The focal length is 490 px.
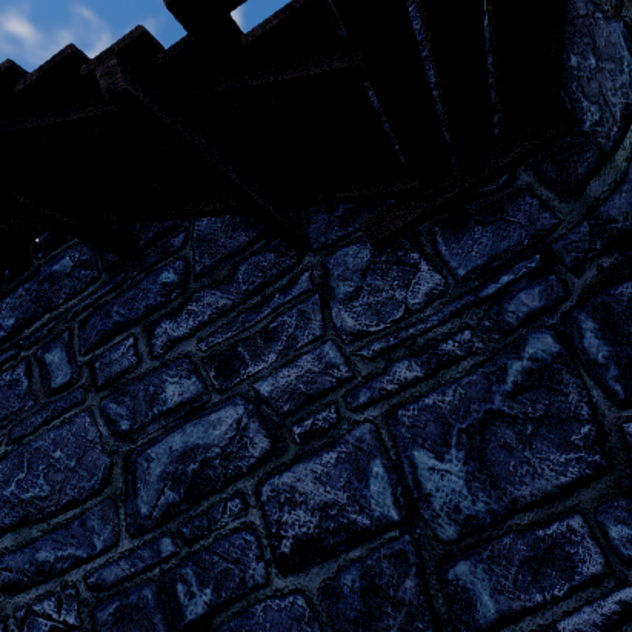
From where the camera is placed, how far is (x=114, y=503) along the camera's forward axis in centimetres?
361

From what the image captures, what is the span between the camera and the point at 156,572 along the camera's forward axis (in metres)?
3.36

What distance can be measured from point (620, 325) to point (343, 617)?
2234 millimetres

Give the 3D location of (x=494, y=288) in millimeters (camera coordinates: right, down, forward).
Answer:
(1081, -167, 2866)

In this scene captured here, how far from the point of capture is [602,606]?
2310mm

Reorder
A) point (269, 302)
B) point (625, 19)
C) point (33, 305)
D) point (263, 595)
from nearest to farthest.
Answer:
point (625, 19)
point (263, 595)
point (269, 302)
point (33, 305)

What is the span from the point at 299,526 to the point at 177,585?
3.00 ft

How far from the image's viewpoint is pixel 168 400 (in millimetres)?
3635

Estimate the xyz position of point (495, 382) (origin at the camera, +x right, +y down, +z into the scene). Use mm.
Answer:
(1040, 380, 2745)

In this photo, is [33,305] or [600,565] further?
[33,305]

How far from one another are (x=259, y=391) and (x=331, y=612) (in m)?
1.37

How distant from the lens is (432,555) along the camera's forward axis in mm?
2683

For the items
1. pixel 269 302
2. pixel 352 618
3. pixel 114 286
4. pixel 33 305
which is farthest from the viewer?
pixel 33 305

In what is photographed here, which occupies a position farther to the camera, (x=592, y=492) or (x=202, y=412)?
(x=202, y=412)

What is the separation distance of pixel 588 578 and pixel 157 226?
3.72 m

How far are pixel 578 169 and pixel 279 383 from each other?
2.24 metres

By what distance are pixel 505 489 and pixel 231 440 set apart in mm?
1750

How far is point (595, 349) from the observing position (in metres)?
2.56

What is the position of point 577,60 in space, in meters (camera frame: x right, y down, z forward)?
(1.21, -1.18, 2.13)

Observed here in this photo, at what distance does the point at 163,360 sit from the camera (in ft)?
12.2

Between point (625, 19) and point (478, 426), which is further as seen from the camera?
point (478, 426)

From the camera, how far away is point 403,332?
3036 millimetres

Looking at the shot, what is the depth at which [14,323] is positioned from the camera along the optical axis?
445 centimetres
